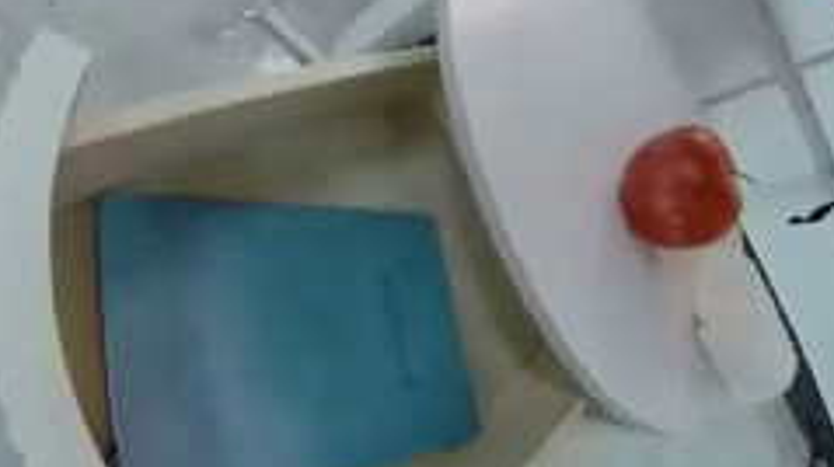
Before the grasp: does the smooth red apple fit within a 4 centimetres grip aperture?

No.

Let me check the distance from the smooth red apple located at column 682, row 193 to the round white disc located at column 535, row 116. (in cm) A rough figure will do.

11 centimetres.

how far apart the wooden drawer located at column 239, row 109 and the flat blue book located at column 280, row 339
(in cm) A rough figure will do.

13 centimetres.

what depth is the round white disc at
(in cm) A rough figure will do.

30 centimetres.

